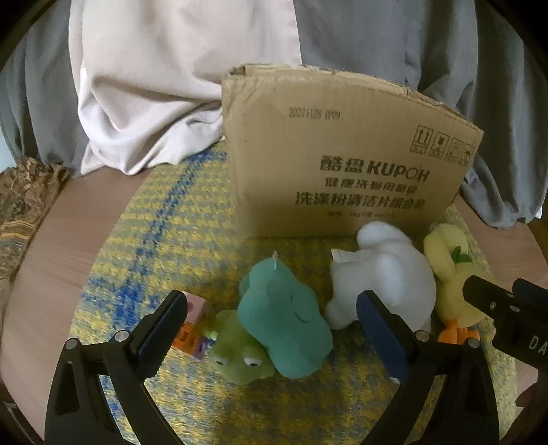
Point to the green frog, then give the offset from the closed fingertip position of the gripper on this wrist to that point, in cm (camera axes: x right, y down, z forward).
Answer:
(240, 353), offset (-1.7, 3.3, -2.7)

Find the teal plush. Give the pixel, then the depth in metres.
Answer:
[284,325], 0.104 metres

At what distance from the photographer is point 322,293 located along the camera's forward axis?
0.565 feet

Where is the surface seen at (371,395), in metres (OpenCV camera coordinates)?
(0.075, 0.123, 0.110)

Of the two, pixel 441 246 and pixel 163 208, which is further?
pixel 163 208

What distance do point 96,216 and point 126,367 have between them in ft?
1.02

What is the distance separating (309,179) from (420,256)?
0.11 m

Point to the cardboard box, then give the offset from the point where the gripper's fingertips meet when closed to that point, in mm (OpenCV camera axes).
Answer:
(343,154), offset (51, -90, 7)

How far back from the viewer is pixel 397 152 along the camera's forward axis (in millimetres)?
131

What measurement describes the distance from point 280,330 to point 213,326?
0.194 feet

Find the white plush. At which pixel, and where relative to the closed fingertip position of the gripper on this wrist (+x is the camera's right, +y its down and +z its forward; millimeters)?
[384,274], offset (68, -9, -17)

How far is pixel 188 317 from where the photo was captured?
0.12 meters

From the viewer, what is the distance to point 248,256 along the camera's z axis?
19.9 centimetres

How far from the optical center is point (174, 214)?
0.24 metres

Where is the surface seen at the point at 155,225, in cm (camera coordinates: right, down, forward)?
(-14.1, -0.9, 22.8)

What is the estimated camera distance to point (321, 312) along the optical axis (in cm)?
16.1

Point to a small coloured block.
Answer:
(192, 329)

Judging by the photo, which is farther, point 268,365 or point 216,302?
point 216,302

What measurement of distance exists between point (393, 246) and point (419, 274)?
0.103ft

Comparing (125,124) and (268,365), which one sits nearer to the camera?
(268,365)

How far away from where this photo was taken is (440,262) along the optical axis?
0.13 meters

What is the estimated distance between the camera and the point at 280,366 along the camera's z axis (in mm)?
100

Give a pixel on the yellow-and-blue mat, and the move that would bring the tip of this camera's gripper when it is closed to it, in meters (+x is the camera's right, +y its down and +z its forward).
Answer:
[164, 219], offset (-0.129, -0.050, 0.103)
